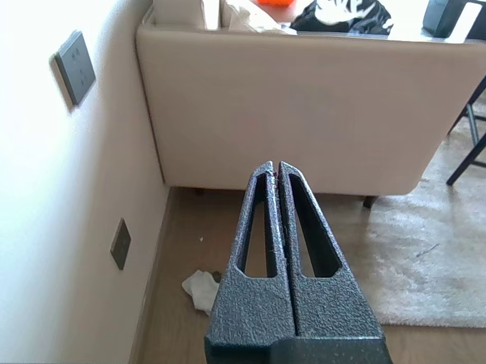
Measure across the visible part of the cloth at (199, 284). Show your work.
Physical span ≈ 11.2 cm
Endpoints: (193, 305), (204, 271)
Apparent span = √((204 - 193)² + (305 - 271)²) = 36 px
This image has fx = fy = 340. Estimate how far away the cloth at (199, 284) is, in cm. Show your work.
Depth = focal length × physical span / apparent span = 340 × 11.2 / 36 = 105.8 cm
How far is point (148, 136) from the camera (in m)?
0.929
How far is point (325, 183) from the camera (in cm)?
110.8
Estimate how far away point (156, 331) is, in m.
0.977
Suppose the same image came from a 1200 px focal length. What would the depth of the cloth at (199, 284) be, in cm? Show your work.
Depth = focal length × physical span / apparent span = 1200 × 11.2 / 36 = 373.3 cm
